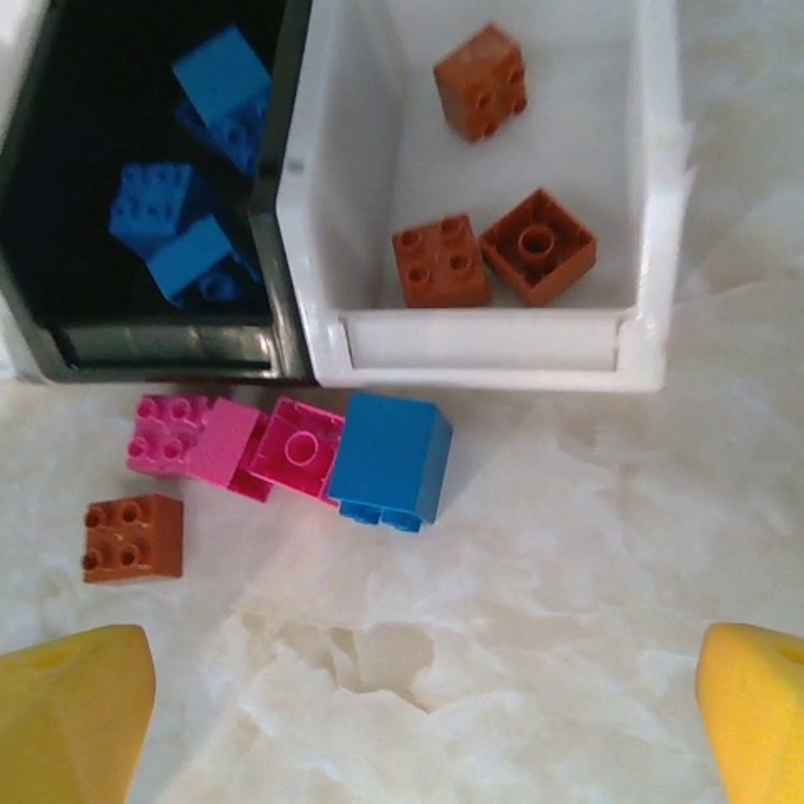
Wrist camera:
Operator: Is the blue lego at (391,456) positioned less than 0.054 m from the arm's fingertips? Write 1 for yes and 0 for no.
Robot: 0
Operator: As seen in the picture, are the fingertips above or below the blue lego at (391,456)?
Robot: The fingertips appear below the blue lego at (391,456) in the picture.
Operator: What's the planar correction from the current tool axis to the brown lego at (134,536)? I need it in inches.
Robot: Move the gripper 4 in left and 3 in down.
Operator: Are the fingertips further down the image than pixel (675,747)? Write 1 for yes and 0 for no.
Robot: 0.
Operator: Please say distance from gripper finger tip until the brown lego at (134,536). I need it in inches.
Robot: My estimate: 8 in.
